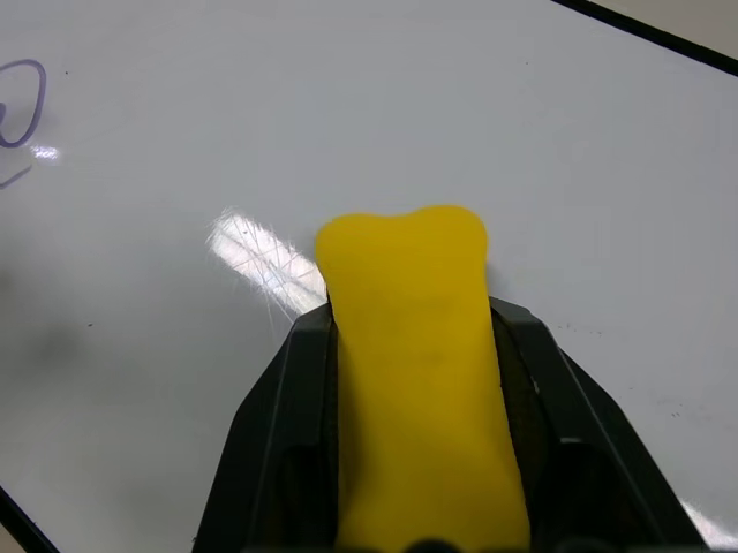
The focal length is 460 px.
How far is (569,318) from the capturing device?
0.370 ft

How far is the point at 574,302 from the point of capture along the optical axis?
114 mm

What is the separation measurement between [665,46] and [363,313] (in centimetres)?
12.3

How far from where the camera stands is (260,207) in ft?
0.429

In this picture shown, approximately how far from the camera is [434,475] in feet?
0.245

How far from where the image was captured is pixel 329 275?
9.2 centimetres

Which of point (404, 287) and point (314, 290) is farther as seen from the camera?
point (314, 290)

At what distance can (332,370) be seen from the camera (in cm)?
7.9

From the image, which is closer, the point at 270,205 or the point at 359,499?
the point at 359,499

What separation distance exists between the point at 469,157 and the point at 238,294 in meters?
0.075

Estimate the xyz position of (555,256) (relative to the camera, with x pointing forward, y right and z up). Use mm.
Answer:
(118, 50, 5)

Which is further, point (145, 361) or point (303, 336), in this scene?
point (145, 361)

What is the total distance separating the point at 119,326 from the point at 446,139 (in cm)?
10.6

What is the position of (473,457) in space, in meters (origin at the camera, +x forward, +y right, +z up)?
(0.075, 0.018, -0.030)

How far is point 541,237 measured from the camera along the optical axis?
120 mm

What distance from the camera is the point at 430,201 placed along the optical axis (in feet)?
0.416

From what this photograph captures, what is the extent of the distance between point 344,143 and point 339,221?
0.046 meters

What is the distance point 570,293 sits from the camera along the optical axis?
0.376 ft

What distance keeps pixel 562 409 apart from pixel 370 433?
3.2cm

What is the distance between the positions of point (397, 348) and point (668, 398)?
0.228 feet

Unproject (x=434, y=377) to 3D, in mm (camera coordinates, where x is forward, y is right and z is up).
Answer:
(81, 13, -18)
